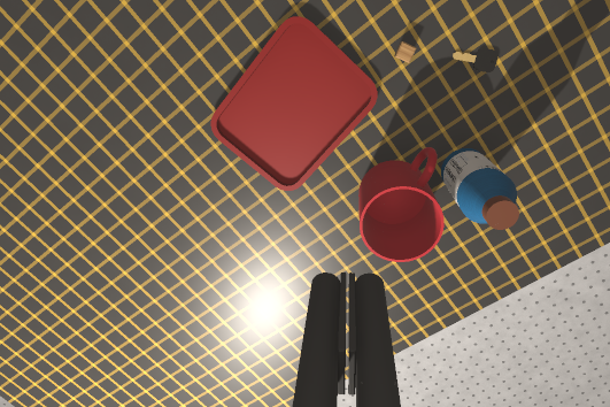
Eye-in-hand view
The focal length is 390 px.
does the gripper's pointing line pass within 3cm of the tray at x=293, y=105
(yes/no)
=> No
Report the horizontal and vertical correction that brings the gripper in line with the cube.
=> Right: 6.0cm, up: 7.3cm
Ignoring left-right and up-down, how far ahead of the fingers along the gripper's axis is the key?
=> Roughly 35.3cm
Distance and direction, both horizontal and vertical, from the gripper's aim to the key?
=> Right: 14.6cm, up: 6.5cm
